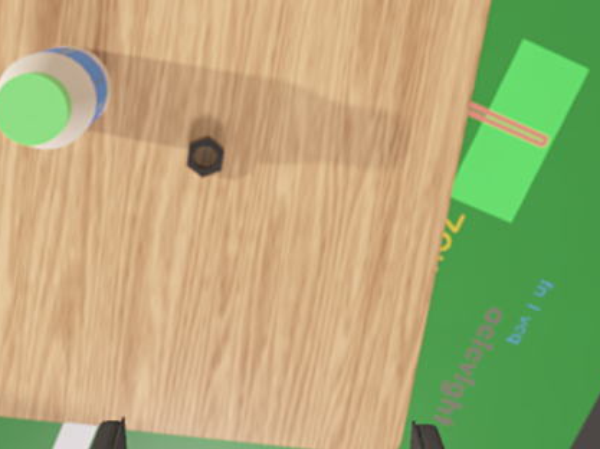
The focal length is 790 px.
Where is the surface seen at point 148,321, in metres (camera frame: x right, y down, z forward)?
(-0.086, 0.055, 0.448)

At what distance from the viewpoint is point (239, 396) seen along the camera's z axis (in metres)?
0.47

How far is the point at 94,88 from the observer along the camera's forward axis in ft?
1.16

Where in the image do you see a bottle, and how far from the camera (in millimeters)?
(51, 97), 316 millimeters

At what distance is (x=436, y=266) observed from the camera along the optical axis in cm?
45.9

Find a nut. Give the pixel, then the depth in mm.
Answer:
(205, 169), 420 mm

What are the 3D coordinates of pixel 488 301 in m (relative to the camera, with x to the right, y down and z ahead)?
(0.109, 0.044, 0.469)

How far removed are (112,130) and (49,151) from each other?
0.04 m

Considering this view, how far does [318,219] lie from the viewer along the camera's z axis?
1.453 feet

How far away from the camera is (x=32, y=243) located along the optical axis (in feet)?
1.41

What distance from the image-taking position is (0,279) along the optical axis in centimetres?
43.2

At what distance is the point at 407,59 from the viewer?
1.391 ft

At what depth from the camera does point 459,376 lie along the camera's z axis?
48.0 cm
